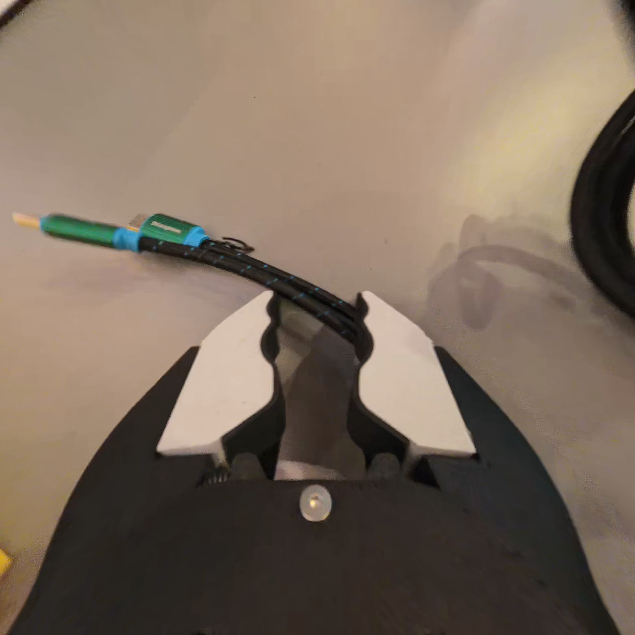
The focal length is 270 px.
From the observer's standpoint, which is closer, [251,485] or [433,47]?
[251,485]

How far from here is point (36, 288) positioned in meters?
0.145

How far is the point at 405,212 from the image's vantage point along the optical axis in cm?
14.9

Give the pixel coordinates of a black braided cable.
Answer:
(275,281)

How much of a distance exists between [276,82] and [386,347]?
6.46 inches

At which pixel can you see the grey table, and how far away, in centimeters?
[309, 120], 15.2 centimeters

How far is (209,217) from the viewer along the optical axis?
14.8 centimetres

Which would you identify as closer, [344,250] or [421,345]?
[421,345]

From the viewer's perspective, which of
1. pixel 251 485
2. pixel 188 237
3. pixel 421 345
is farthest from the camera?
pixel 188 237

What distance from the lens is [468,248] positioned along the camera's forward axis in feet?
0.487

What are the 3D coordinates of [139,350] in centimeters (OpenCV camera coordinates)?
(-9.6, 1.8, 14.4)

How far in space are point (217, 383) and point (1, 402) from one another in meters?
0.155

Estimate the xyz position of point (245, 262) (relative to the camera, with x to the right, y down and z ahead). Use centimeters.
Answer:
(-3.7, -2.8, 13.6)

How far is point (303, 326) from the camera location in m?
0.145

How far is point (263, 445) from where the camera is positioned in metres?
0.072

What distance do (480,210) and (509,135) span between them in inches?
1.89

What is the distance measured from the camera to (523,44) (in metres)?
0.155

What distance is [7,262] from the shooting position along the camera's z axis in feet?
0.476

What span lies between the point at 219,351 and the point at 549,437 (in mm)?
173
